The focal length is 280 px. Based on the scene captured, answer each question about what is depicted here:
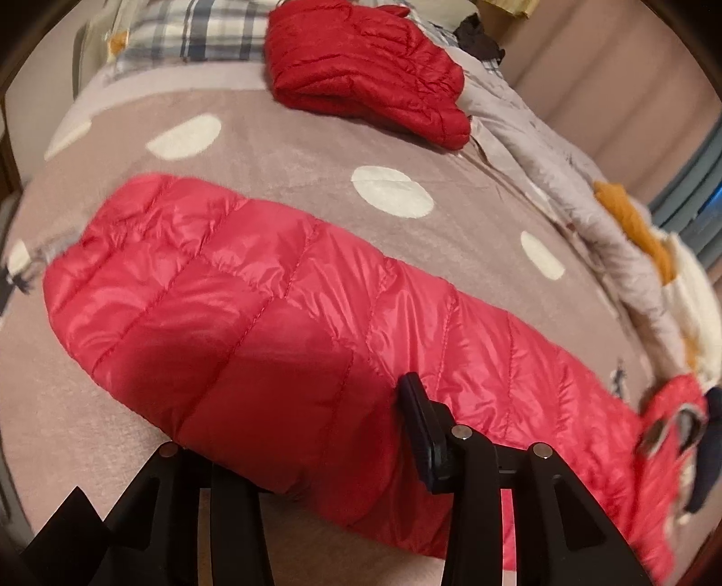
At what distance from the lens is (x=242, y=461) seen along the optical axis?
0.220ft

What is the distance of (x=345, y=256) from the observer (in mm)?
127

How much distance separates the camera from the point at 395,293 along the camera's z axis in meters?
0.130

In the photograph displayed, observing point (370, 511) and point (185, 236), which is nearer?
point (370, 511)

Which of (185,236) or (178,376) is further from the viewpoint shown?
(185,236)

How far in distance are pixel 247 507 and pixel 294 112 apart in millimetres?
302

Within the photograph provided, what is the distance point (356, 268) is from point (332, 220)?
0.049 m

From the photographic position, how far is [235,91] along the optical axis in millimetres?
212

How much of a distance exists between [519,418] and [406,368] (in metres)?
0.068

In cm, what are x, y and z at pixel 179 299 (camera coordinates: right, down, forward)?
(-6.9, -0.4, 9.0)

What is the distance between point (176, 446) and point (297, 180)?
166mm

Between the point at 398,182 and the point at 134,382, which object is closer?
the point at 134,382

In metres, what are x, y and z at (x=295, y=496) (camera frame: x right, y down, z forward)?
(-0.022, 0.061, 0.074)

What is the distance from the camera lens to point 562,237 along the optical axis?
30.8 centimetres

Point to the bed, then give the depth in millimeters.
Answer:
(280, 149), 181 millimeters

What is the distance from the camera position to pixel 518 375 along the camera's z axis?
0.129 m

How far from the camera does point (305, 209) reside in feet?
0.514

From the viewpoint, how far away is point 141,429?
0.237 ft
